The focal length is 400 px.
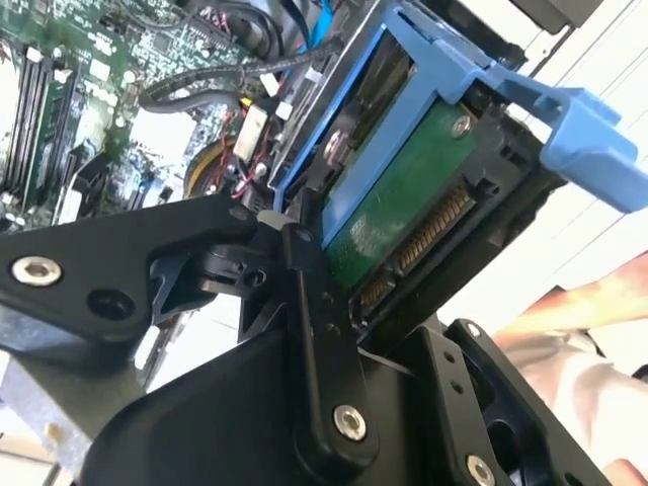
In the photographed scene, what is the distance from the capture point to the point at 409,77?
0.123m

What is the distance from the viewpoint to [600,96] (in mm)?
336

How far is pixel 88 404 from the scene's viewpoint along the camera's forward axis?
6.1cm

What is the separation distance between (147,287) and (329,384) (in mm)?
37

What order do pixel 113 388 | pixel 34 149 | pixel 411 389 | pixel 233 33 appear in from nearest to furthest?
pixel 113 388
pixel 411 389
pixel 233 33
pixel 34 149

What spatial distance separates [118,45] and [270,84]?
0.133 m

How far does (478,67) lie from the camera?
0.098 metres

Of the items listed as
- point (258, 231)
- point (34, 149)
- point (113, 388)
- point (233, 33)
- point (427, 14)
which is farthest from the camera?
point (34, 149)

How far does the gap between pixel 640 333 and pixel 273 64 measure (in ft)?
3.398

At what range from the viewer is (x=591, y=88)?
0.332 m

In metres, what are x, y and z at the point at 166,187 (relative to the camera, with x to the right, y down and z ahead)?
(-0.145, -0.050, 0.372)

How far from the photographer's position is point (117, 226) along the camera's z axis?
8.2cm

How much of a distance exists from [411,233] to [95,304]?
0.070 meters

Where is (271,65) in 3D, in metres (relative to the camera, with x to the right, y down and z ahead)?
(-0.026, -0.089, 0.203)

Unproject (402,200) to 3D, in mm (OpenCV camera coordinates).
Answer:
(21, -11, 107)

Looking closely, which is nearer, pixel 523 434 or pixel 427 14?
pixel 523 434

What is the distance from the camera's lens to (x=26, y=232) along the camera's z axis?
0.229ft

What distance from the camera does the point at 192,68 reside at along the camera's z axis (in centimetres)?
31.3

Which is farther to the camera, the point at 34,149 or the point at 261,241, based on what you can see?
the point at 34,149

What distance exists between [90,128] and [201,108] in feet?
0.332

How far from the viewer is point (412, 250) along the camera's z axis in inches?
4.03

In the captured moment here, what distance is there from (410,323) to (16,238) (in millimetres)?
89

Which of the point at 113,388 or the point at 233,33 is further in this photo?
the point at 233,33
